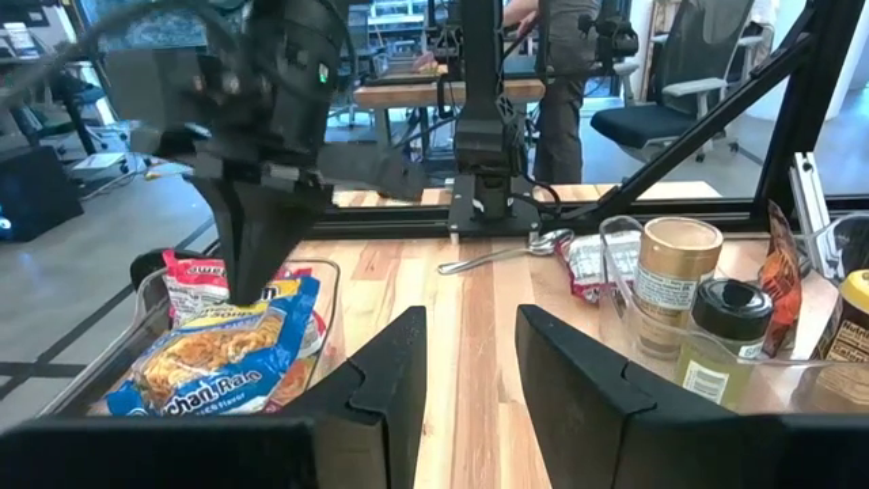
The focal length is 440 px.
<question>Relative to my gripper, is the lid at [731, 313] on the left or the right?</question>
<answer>Confirmed: right.</answer>
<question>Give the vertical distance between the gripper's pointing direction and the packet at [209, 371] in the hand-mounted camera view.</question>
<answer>Go 0.10 m down.</answer>
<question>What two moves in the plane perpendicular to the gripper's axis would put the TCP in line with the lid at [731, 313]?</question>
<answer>It's 0.18 m right and 0.08 m down.</answer>
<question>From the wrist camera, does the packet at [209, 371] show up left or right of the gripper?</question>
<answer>For the packet at [209, 371], it's left.</answer>
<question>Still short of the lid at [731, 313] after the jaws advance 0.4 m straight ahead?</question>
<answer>No</answer>
